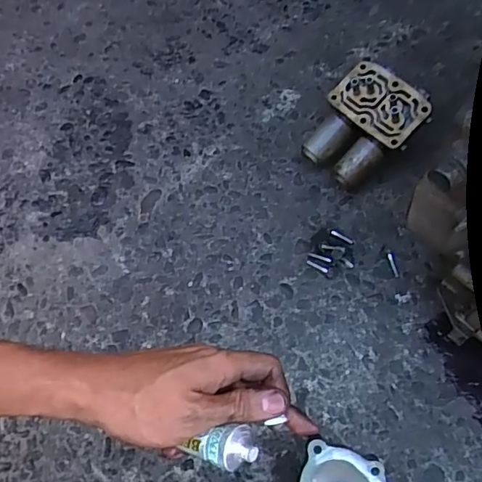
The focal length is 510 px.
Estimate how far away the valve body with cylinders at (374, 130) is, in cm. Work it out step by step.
Opposite edges: (399, 77), (315, 163)
True size ≈ 13.9 cm
Apparent size = √((399 - 315)² + (163 - 77)²) = 120 px
Distance from the camera = focal length · true size / apparent size = 510 · 13.9 / 120 = 59.1 cm
